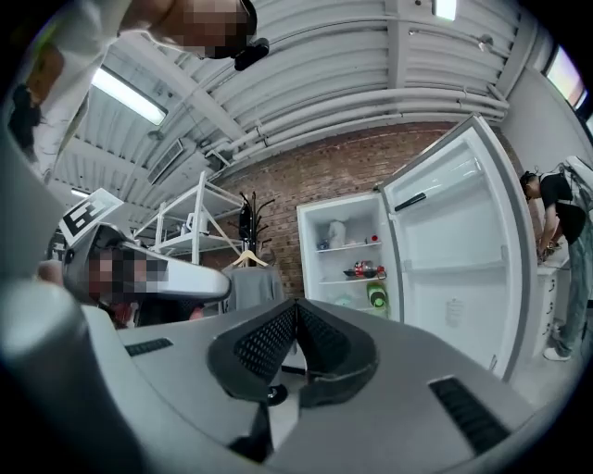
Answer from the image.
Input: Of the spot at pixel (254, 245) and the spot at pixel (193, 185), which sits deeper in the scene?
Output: the spot at pixel (193, 185)
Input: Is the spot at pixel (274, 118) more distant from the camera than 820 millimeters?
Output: yes
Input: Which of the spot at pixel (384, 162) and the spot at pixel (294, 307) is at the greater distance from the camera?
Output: the spot at pixel (384, 162)
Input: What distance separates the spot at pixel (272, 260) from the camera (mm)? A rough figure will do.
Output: 996 millimeters
